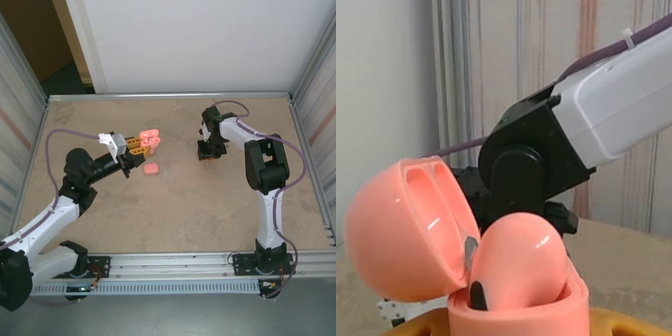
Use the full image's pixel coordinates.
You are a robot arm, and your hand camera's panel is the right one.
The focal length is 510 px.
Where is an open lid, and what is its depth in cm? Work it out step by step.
Location: (400, 244)
Edge pixels: (380, 174), (441, 296)
Span in the image = sqrt((441 - 380)^2 + (296 - 174)^2) = 136 px
Actual span ≈ 2.0 cm
Depth = focal length * actual span / span in the image = 510 * 2.0 / 136 = 7.5 cm
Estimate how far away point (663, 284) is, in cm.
62.9
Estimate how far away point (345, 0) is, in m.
0.757
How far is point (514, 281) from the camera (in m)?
0.073
